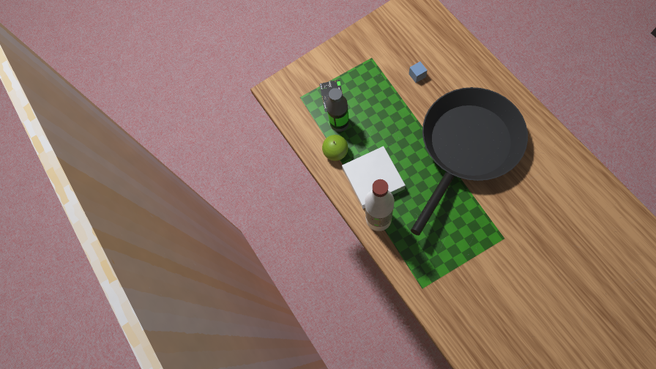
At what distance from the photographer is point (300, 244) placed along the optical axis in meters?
2.002

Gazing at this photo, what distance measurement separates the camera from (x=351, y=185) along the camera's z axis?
3.612 ft

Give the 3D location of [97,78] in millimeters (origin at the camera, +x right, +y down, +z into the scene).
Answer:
(-1195, -547, 2386)

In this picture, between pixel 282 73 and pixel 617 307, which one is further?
pixel 282 73

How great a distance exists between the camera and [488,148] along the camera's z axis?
3.622 ft

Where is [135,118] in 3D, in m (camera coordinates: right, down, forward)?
(-0.957, -0.329, 2.287)

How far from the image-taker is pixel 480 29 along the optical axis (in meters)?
2.273

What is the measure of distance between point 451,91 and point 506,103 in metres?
0.132

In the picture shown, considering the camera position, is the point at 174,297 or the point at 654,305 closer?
the point at 174,297

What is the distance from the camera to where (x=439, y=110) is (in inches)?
44.52

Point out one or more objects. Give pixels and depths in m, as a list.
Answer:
- bottle [337,110]: 1.061 m
- box [371,171]: 1.084 m
- cube [417,72]: 1.159 m

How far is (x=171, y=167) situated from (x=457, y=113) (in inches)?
58.52

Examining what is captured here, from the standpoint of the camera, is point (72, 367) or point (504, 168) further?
point (72, 367)

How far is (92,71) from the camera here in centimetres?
240.3

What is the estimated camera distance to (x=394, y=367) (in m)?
1.807

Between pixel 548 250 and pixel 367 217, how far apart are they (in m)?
0.406

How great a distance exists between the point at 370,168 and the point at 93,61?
198.5 centimetres

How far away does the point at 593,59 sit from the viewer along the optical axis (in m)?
2.164
